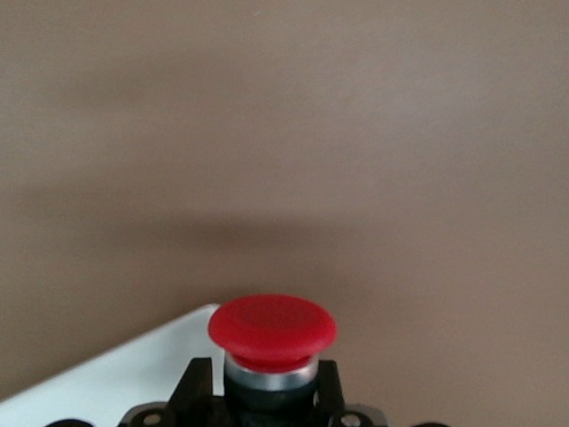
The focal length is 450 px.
> Locate a red-capped button and estimate the distance from the camera (m). Write 'N/A' for anything that's not in the picture.
271,327, 0.153 m
